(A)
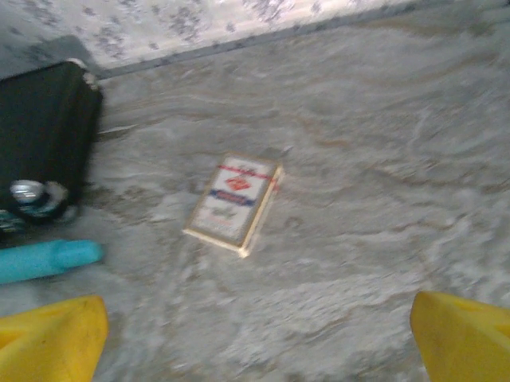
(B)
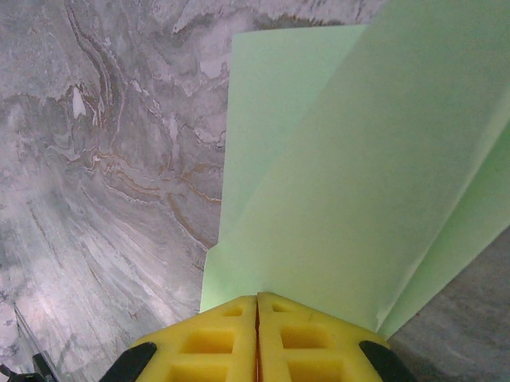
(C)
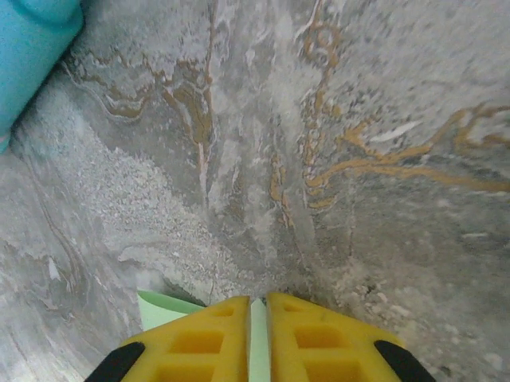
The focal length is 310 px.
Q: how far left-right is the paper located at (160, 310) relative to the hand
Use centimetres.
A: left by 4.0 cm
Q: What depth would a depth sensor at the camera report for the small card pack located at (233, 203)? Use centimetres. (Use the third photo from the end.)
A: 27.7 cm
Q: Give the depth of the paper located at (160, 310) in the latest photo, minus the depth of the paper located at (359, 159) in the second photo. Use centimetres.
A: 6.1 cm
